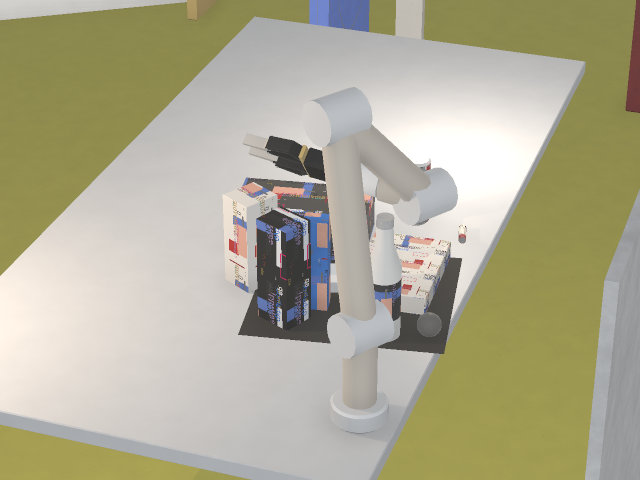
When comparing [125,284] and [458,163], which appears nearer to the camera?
[125,284]

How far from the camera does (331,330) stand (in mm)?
2644

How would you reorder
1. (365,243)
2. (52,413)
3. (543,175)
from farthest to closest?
(543,175), (52,413), (365,243)

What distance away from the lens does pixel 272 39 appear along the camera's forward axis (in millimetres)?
4050

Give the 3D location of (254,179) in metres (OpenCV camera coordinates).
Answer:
(-0.126, -0.116, 3.262)

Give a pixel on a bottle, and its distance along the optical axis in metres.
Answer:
(387, 269), 2.851 metres

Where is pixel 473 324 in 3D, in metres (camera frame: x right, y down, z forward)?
(0.399, 0.220, 4.410)

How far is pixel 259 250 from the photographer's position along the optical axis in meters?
2.921

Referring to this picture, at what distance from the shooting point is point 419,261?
3089 mm

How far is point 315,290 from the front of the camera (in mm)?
2990

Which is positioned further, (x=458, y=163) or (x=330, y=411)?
(x=458, y=163)

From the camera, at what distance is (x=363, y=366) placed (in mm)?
2651

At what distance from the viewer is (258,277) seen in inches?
116.18

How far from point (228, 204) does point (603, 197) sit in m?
2.232

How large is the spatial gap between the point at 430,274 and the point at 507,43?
10.044 ft

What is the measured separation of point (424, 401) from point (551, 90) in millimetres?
834

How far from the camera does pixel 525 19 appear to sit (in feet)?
20.235

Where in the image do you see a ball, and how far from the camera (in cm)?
(429, 324), 290.9 cm

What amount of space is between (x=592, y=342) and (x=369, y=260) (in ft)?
6.119
